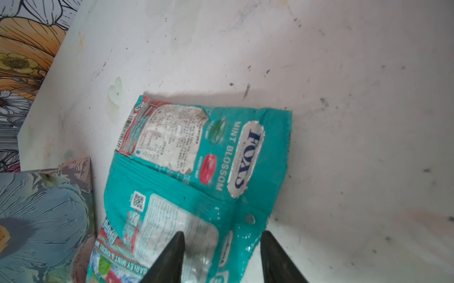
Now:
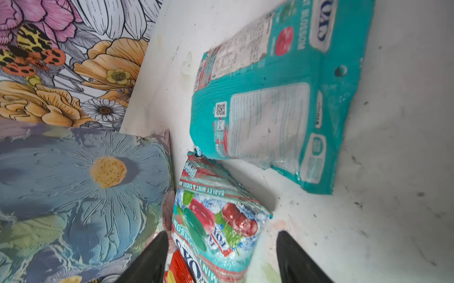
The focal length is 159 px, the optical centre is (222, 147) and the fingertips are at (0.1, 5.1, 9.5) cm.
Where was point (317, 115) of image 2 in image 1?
[223, 255]
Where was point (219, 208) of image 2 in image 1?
out of view
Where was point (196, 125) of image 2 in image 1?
[109, 199]
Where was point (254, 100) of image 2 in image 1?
[170, 213]
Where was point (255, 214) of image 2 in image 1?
out of view
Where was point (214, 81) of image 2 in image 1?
[136, 159]
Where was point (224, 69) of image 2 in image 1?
[150, 154]
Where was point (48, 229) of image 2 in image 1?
out of view
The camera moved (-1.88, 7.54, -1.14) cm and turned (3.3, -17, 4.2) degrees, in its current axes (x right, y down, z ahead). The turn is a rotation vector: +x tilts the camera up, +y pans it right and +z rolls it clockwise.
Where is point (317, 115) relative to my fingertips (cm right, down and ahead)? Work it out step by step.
Same point in image 1: (223, 255)
Lens distortion: small
Corrected for the turn = (223, 255) rotated by (-3.3, 17, -4.2) degrees = (282, 274)
Parallax in y = 274 − 115 = 159 px
Pixels from centre = 274 − 147 = 127 px
Depth = (focal length × move down − pixels from centre × move ahead) / parallax = (159 × 7.54 − 127 × (-1.14)) / 159 = (1198.86 − (-144.78)) / 159 = 1343.64 / 159 = 8.5 cm
Right of the camera = (x − centre x) × depth / focal length = (317 − 222) × 8.5 / 159 = 5.1 cm
Down from the camera = (y − centre y) × depth / focal length = (115 − 147) × 8.5 / 159 = -1.7 cm
Offset = (right, down, depth) − fingertips = (5.1, -1.7, 8.5) − (0.1, 5.1, 9.5) = (5.0, -6.8, -1.0) cm
Between the fingers? no
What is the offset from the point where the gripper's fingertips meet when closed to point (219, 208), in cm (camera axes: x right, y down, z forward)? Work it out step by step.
Same point in image 1: out of view, so can't triangulate
Estimated depth ≈ 15.6 cm
Right of the camera ≈ -0.4 cm
Down from the camera ≈ 5.5 cm
Offset = (right, down, depth) − fingertips = (-0.4, 5.5, 15.6) − (0.1, 5.1, 9.5) = (-0.5, 0.4, 6.1) cm
Between the fingers? no
